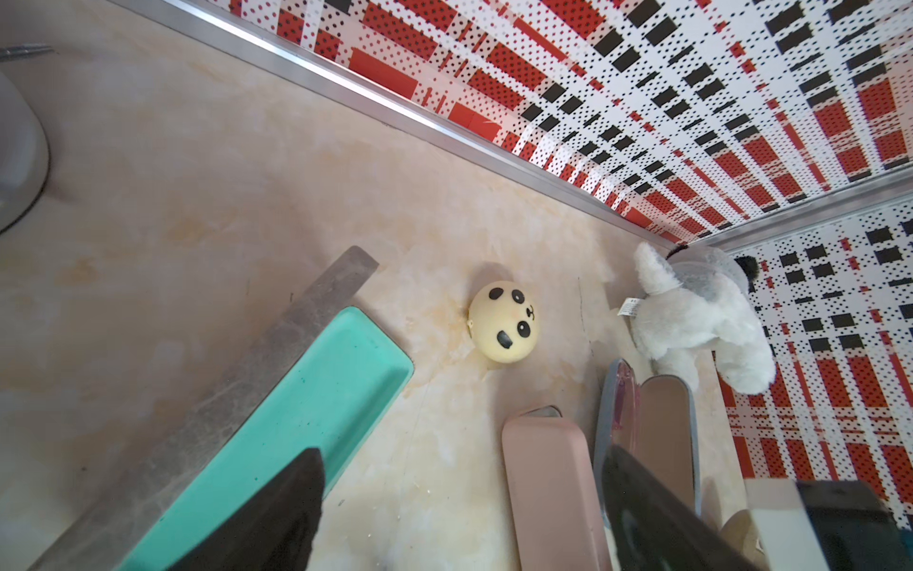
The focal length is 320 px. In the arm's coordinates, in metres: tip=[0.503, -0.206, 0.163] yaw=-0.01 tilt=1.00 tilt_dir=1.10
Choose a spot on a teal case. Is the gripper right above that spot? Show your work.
Teal case: at (305, 409)
Where the gripper would land: (335, 442)
Gap right in the image ≈ -0.019 m
Gap up in the image ≈ 0.018 m
Image right, in the arm's axes = (cos(yaw), sin(yaw)) = (cos(-0.01), sin(-0.01)) = (1.000, -0.010)
Image up, in the arm's axes = (-sin(yaw), cos(yaw)) = (0.010, 1.000)
Move = gap right × image right + gap up × image up = -0.019 × (1.000, -0.010) + 0.018 × (0.010, 1.000) = (-0.019, 0.018) m
New position = tip + move = (0.503, -0.206) + (-0.019, 0.018) = (0.484, -0.188) m
Length of the move = √((-0.019)² + 0.018²) = 0.026 m
Lined up (within 0.02 m)? 0.026 ≥ 0.02, so no
